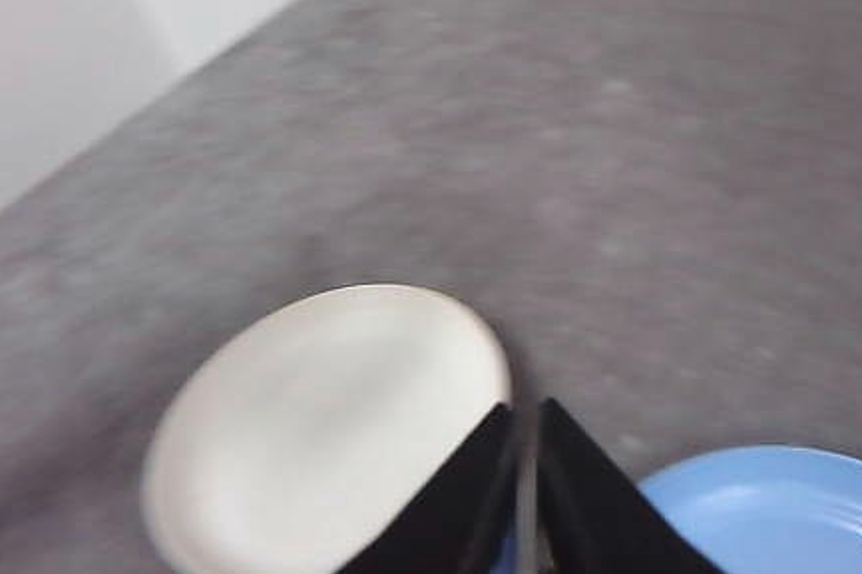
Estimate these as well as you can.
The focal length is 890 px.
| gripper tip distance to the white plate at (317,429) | 41.6 cm. |
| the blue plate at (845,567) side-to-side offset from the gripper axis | Right: 14.0 cm. |
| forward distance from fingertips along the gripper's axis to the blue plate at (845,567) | 20.6 cm. |
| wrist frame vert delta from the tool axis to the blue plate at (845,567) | Down: 21.2 cm. |
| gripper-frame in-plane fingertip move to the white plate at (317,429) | Left: 11.6 cm / down: 22.6 cm. |
